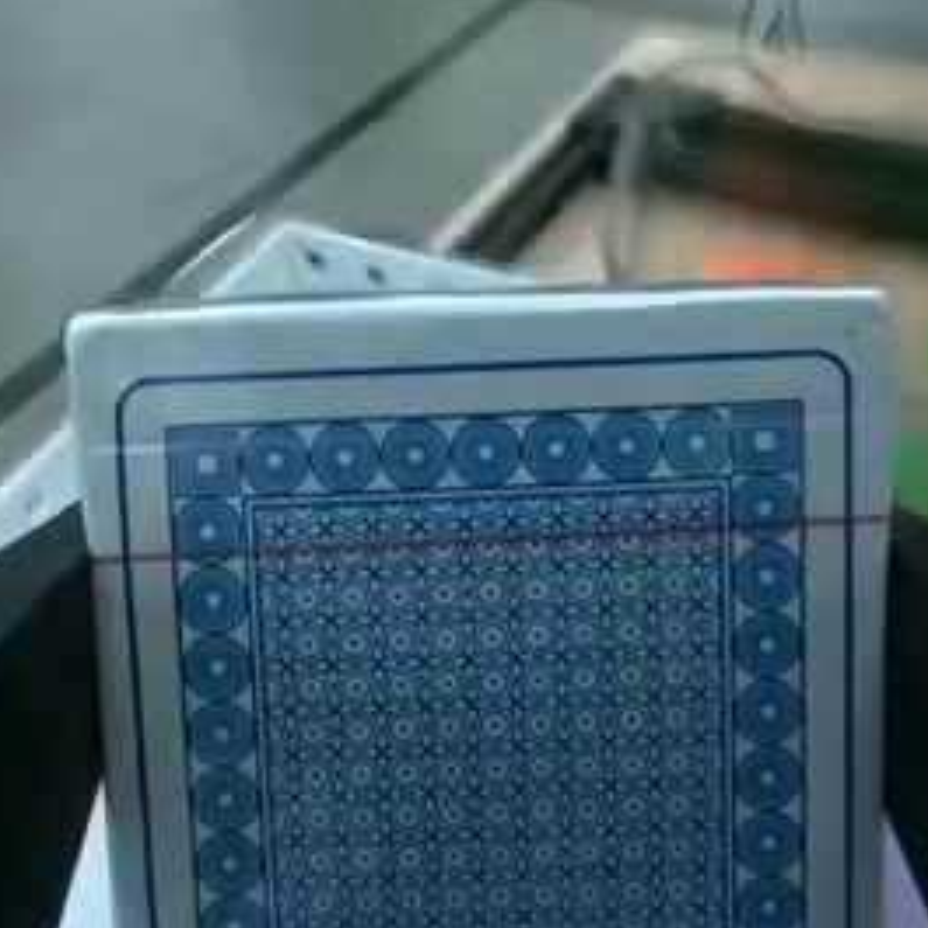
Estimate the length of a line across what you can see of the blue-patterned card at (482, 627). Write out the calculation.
Real size ~ 6.3 cm
Opposite edges: (95, 631), (882, 624)
Size in the image = sqrt((882 - 95)**2 + (631 - 624)**2) = 787 px
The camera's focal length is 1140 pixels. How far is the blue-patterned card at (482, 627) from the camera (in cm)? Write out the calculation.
Distance = focal length * real size / size in the image = 1140 * 6.3 / 787 = 9.1 cm
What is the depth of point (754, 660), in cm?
8.9
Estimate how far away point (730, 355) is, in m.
0.087
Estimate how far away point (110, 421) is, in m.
0.088
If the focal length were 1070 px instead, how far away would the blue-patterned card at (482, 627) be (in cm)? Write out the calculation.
Distance = focal length * real size / size in the image = 1070 * 6.3 / 787 = 8.6 cm
